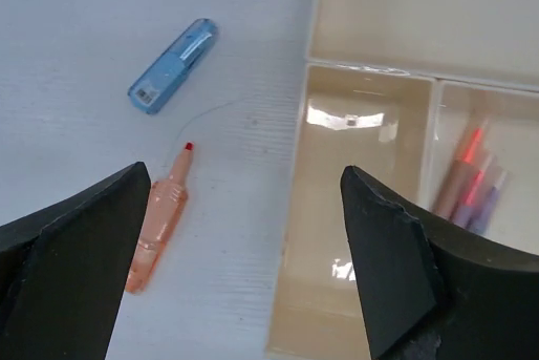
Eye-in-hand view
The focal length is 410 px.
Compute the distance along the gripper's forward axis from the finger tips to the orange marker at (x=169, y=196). 69 mm.
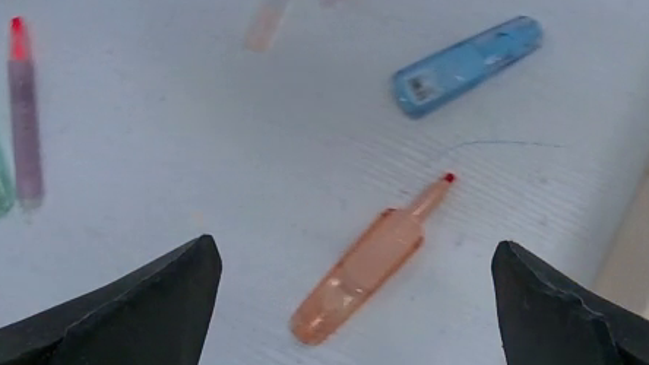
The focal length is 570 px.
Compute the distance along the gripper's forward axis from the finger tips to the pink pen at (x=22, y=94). 153 mm.
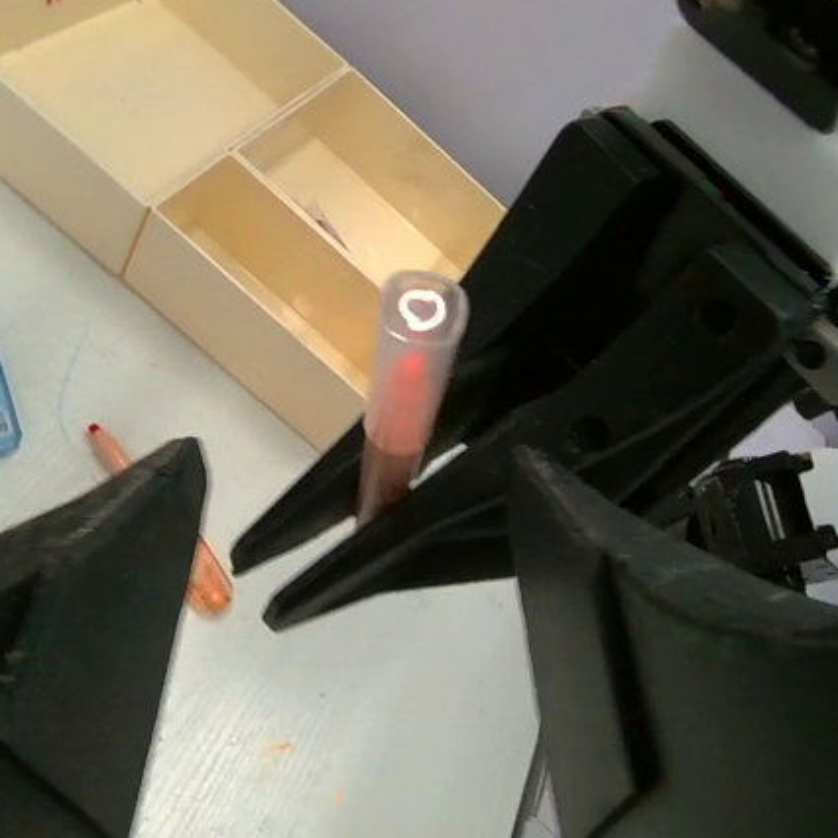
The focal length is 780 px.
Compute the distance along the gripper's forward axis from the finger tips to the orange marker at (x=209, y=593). 81 mm.
